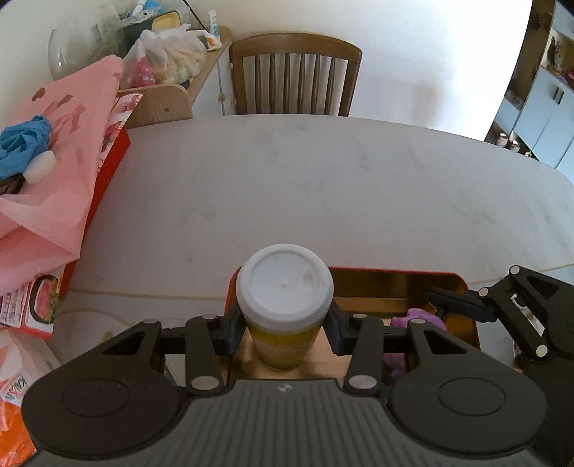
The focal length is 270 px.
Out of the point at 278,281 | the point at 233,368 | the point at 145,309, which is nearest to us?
the point at 278,281

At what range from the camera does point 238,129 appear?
38.3 centimetres

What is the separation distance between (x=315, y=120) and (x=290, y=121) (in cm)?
4.1

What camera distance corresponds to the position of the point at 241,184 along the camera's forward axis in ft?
1.034

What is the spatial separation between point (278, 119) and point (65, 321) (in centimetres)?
40.7

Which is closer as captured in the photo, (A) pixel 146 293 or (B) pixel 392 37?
(A) pixel 146 293

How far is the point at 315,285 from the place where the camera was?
0.369 ft

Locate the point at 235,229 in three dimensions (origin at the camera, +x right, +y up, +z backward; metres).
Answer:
(-0.050, 0.010, -0.277)

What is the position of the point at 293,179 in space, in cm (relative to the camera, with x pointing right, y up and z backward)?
(1.1, 7.3, -32.1)

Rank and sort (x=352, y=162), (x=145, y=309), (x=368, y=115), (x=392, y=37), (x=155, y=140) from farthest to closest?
(x=368, y=115)
(x=392, y=37)
(x=155, y=140)
(x=352, y=162)
(x=145, y=309)

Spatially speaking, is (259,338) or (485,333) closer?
(259,338)

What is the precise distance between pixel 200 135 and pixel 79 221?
0.923 ft

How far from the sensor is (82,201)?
5.62 inches

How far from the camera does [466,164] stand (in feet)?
1.189

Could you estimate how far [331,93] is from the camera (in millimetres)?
874

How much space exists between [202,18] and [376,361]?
91.4 centimetres

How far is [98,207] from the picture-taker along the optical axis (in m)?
0.295

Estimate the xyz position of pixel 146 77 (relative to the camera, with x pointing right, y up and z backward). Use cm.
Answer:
(-24.6, 28.9, -36.9)

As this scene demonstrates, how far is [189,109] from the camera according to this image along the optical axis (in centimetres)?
40.2

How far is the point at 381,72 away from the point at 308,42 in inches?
13.35

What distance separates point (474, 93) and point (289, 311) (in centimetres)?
138.7

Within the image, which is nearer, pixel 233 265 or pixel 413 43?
pixel 233 265

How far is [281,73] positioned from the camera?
2.745 ft
